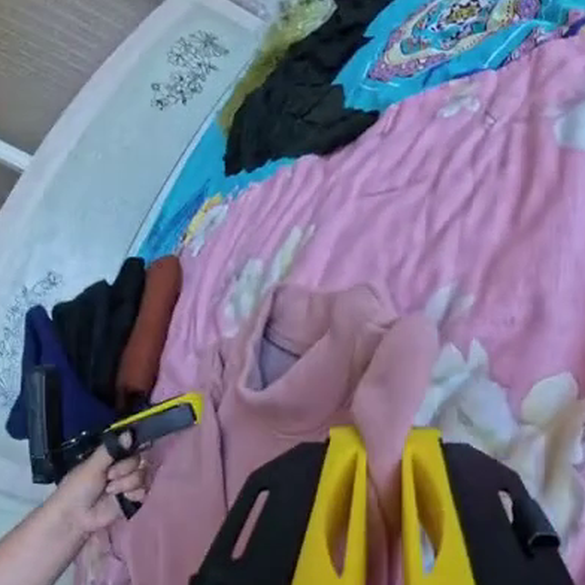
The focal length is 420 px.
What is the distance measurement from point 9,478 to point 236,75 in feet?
5.041

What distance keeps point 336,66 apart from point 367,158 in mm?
445

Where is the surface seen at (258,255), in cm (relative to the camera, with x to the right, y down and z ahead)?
(-4.1, -4.5, 51.8)

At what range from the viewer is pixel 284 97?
797 mm

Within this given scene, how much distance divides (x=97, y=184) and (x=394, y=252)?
1.272m

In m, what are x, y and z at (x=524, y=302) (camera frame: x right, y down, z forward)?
(0.120, -0.001, 0.200)

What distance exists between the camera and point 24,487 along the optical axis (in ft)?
3.562

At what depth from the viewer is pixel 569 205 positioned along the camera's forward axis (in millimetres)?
203

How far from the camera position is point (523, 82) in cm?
30.3

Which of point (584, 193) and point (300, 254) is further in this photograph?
point (300, 254)

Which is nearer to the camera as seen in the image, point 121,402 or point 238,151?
point 121,402

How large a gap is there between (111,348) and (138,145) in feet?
3.149

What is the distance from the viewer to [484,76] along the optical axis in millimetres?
362

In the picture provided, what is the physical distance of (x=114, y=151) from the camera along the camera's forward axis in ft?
4.424

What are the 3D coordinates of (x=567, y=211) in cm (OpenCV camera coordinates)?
(14.6, -5.4, 20.2)

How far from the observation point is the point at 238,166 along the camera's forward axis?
2.922 feet

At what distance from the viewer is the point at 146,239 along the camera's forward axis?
1352mm

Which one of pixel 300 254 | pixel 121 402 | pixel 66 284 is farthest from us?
pixel 66 284

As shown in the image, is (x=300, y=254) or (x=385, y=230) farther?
(x=300, y=254)

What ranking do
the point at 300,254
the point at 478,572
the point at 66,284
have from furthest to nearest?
the point at 66,284
the point at 300,254
the point at 478,572

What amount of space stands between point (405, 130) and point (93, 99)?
51.73 inches

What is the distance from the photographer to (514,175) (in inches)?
9.84

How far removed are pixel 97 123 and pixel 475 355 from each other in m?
1.477
